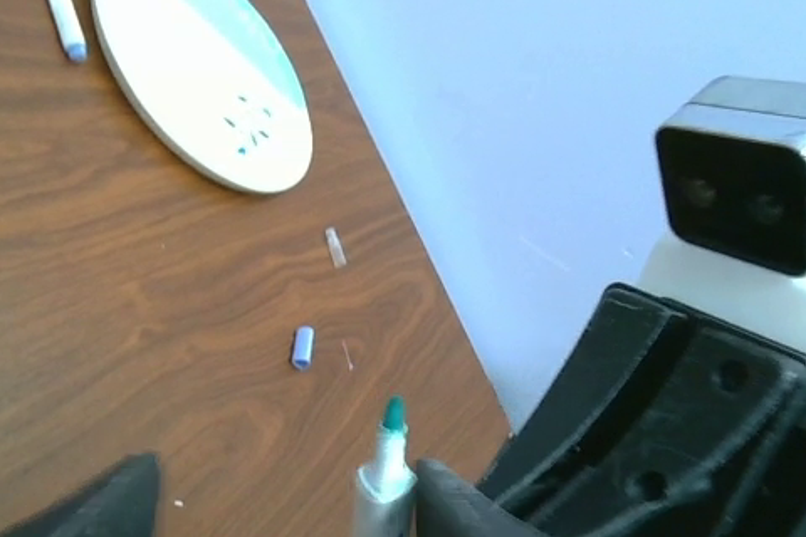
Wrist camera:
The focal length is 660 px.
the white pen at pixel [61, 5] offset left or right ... Left 5.8 in
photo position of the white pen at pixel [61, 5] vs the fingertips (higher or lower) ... Higher
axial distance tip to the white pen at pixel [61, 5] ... 13.8 in
